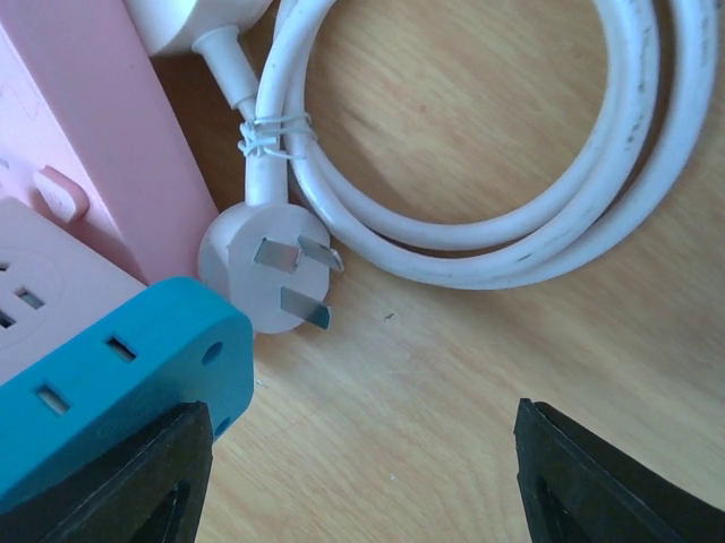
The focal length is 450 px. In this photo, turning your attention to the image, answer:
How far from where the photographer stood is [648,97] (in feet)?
0.311

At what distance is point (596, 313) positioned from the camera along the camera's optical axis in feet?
0.383

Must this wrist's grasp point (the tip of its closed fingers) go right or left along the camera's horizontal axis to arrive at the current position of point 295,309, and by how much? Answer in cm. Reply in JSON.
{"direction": "left", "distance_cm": 1.9}

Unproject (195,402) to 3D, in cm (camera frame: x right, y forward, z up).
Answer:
(-3.4, 9.1, -2.7)

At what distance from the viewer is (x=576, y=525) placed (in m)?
0.078

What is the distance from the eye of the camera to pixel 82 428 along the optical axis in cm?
6.8

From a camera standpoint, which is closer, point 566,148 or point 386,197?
point 566,148

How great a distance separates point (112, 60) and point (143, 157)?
2.4cm

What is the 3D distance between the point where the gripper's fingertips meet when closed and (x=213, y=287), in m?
0.053

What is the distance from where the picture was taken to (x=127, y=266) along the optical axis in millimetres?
107

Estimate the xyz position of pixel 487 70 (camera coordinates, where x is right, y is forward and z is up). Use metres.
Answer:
(0.033, 0.113, 0.050)

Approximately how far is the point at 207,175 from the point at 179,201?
1.39 inches

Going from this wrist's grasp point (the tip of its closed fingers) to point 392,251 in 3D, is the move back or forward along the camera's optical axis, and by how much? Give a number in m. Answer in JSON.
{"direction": "forward", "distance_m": 0.029}

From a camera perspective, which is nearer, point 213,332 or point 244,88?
point 213,332

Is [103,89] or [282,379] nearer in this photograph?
[103,89]

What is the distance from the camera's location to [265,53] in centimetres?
13.3

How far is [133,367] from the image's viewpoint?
0.251 ft

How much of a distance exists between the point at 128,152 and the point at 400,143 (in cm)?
7.0

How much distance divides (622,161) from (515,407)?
7.4 centimetres

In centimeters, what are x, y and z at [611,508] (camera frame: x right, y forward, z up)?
(3.8, 6.6, -3.6)

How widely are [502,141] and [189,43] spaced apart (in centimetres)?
8.8

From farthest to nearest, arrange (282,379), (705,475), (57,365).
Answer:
(282,379) → (705,475) → (57,365)

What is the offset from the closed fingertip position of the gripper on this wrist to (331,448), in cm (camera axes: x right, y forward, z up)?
(-1.1, 6.5, -3.1)

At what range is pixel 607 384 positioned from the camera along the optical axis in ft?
0.393

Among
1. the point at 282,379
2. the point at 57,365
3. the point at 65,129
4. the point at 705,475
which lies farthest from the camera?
the point at 282,379

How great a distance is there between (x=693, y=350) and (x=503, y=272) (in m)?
0.051

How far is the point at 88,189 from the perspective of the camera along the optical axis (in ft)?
0.329
